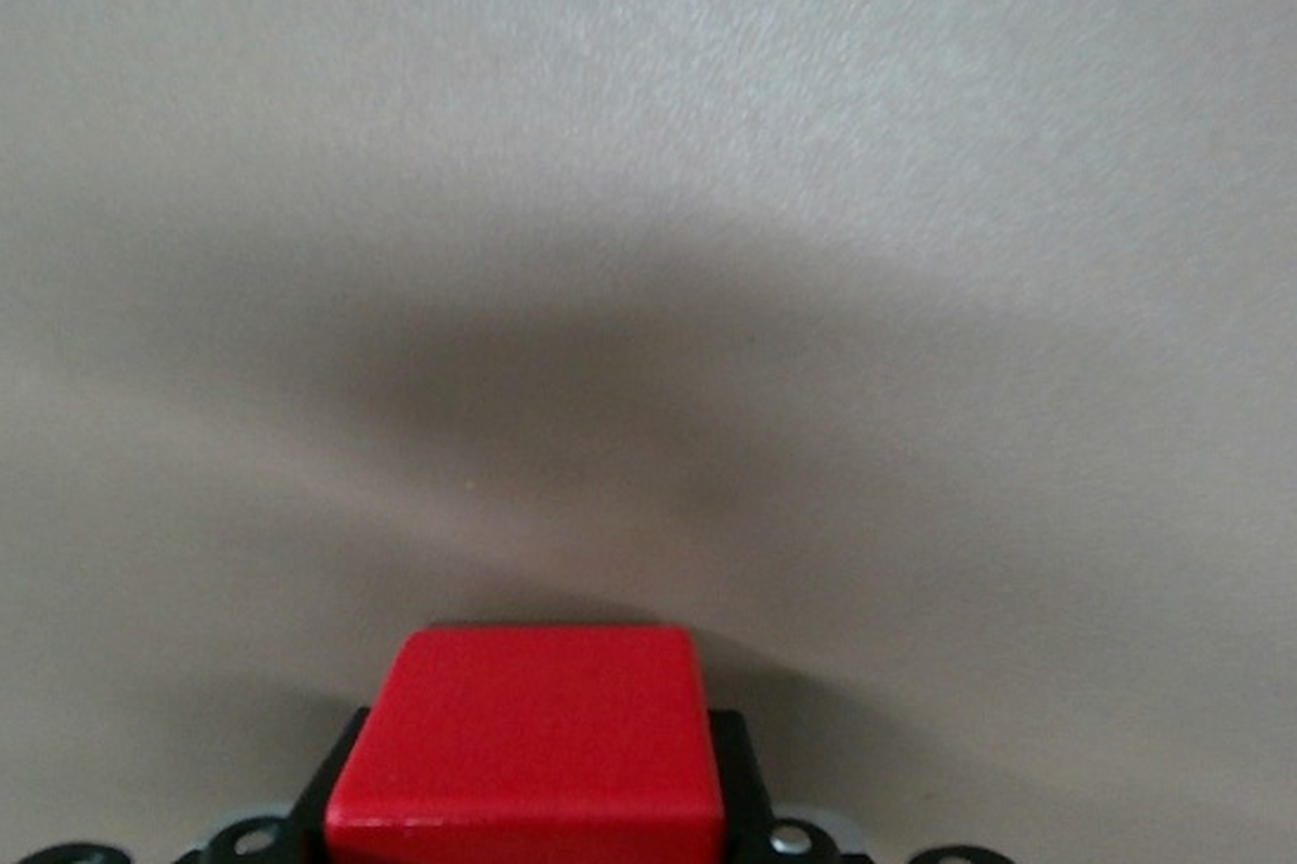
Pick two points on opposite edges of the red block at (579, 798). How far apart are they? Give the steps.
Physical size ≈ 4.9 cm
Edge pixels: (332, 798), (720, 798)
Size in the image = 720 - 332 = 388 px
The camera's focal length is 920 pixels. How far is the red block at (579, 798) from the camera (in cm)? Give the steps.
Depth = focal length × physical size / size in the image = 920 × 4.9 / 388 = 11.6 cm
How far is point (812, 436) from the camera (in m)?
0.14
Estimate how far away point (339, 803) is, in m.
0.11
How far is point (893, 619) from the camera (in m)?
0.15
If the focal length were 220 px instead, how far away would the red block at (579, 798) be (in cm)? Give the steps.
Depth = focal length × physical size / size in the image = 220 × 4.9 / 388 = 2.8 cm
